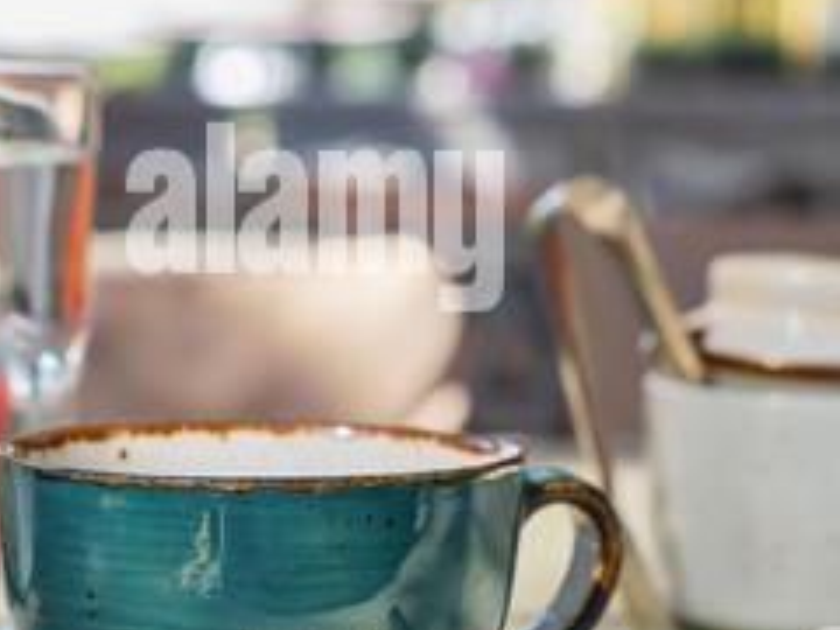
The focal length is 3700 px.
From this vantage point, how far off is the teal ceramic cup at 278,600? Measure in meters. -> Somewhere near 0.733m.
